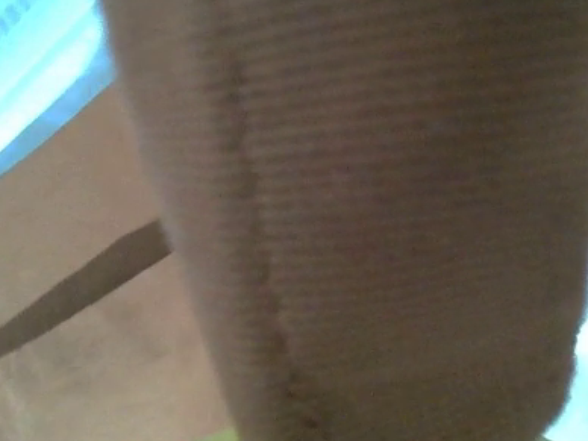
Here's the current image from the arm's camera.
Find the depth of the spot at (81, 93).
approx. 347 millimeters
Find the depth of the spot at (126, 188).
approx. 357 millimeters
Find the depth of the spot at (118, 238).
approx. 368 millimeters
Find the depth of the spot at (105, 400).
approx. 407 millimeters
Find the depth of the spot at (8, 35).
approx. 346 millimeters
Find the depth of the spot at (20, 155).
approx. 370 millimeters
